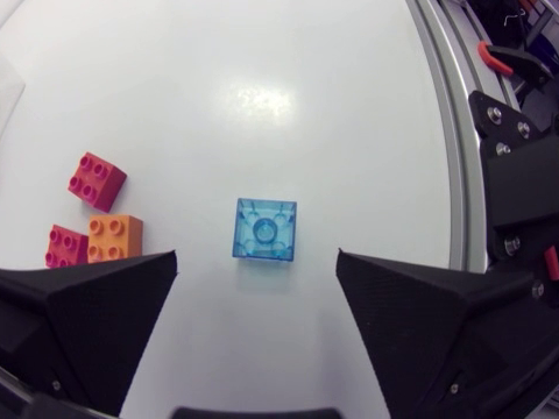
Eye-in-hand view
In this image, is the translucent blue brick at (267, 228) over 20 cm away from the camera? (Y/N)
N
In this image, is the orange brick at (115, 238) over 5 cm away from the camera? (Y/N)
Y
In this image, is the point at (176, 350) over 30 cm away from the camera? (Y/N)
N
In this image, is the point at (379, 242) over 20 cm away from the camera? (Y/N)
N
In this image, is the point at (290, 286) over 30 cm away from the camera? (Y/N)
N
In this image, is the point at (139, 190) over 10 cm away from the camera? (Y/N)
Y
